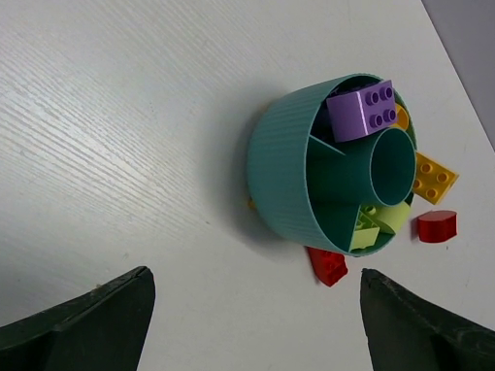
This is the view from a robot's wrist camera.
Which of these two is closer to the gripper's fingertips: the yellow-green lego at (375, 225) or the purple lego at (362, 110)?
Answer:
purple lego
Direction check: does moving the teal cup to the yellow-green lego at (375, 225) mean going left or right in the image?
Answer:
right
Quick one: is the orange lego at (435, 178) right or left of the gripper in the frame?
Answer:
right
